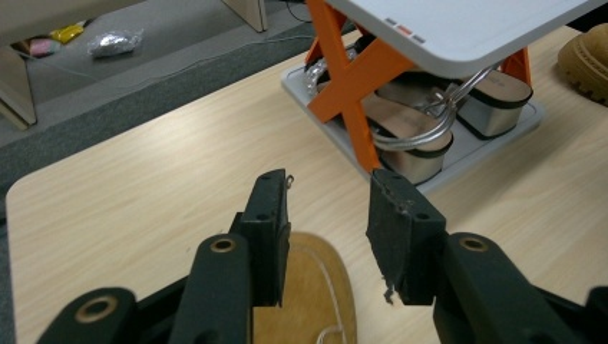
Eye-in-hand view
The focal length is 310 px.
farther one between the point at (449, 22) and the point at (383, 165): The point at (383, 165)
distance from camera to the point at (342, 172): 35.0 centimetres
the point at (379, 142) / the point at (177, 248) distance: 22.2 centimetres
